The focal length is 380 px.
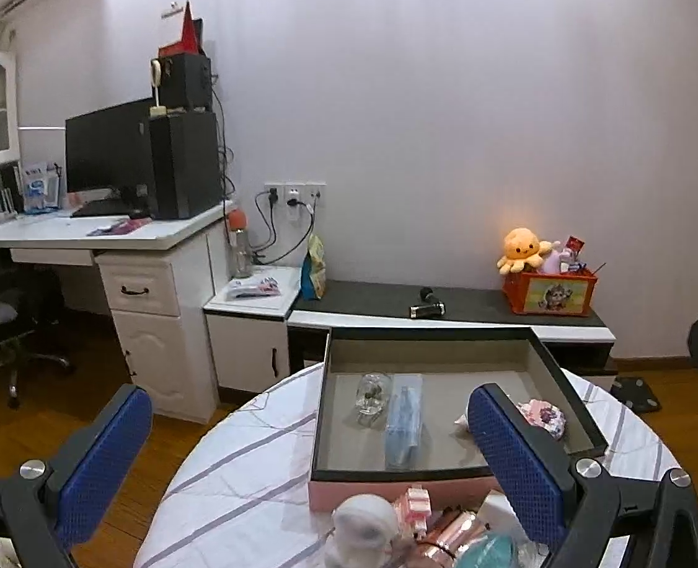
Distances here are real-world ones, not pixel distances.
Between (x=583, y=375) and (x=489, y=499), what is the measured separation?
116.7 cm

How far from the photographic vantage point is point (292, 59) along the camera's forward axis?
4.154 ft

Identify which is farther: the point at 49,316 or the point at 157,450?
the point at 49,316

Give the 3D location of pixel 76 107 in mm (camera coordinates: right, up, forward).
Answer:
(-1349, 900, 1412)

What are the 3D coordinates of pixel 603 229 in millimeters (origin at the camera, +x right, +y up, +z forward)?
(1092, 221, 1354)

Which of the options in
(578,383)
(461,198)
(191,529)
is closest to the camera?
(191,529)

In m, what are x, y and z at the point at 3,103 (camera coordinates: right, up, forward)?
(-1.948, 1.045, 1.321)

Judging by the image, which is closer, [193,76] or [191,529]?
[191,529]

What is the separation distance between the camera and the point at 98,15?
1.214 metres

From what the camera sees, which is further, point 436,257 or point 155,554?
point 436,257

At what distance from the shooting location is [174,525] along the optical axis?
0.860 feet

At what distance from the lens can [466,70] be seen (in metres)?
1.211

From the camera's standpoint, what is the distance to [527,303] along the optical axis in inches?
50.97

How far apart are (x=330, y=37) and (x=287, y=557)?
1497mm

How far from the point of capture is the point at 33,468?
5.4 centimetres

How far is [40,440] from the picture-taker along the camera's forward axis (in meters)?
1.045

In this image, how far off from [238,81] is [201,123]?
0.273 m

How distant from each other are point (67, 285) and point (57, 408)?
899 millimetres

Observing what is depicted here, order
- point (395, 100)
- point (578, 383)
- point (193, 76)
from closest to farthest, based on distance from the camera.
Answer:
point (578, 383), point (193, 76), point (395, 100)

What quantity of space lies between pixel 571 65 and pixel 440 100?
592mm

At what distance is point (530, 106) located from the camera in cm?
122.7

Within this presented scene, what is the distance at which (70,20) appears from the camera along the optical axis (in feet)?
4.009

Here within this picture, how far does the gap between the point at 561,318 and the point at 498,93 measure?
859mm
